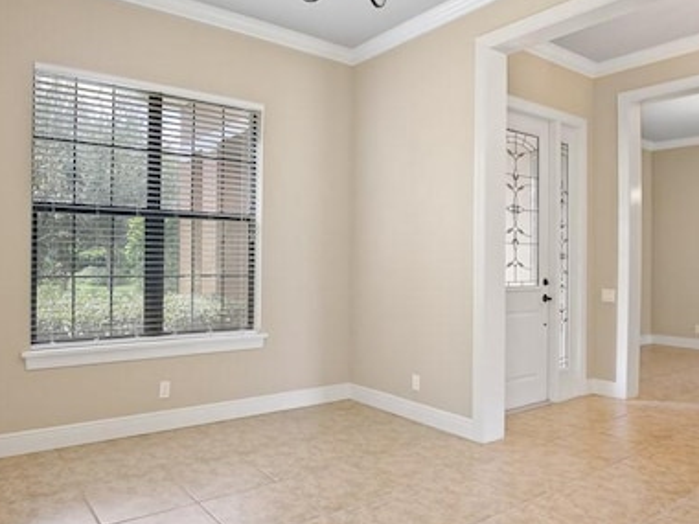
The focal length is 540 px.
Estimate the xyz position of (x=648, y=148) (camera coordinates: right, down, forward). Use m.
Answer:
(4.58, -1.76, 8.62)

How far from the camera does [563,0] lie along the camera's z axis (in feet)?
10.7

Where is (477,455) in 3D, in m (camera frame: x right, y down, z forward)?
(0.81, 1.24, 3.54)

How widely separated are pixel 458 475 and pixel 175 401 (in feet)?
6.65

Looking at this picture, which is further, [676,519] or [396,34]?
[396,34]

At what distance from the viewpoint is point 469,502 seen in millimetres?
2826

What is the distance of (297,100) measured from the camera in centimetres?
451

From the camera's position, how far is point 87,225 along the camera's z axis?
3460 mm

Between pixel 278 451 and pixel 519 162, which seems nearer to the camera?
pixel 278 451

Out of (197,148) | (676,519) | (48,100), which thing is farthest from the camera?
(197,148)

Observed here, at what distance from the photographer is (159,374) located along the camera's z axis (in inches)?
149

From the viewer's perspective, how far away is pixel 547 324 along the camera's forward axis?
488 centimetres

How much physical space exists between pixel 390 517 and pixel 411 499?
0.25 m

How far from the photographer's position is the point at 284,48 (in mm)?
4414

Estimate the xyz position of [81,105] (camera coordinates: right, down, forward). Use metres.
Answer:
(-1.76, -1.03, 3.43)

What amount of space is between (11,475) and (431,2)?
406cm

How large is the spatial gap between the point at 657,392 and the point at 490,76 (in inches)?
144

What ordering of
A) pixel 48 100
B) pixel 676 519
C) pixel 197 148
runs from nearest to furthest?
pixel 676 519 → pixel 48 100 → pixel 197 148

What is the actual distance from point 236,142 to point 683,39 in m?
3.77

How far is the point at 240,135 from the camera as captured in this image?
4.19 metres

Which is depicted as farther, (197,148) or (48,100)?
(197,148)

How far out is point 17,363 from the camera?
3.22 meters

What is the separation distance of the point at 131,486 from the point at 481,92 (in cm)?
329
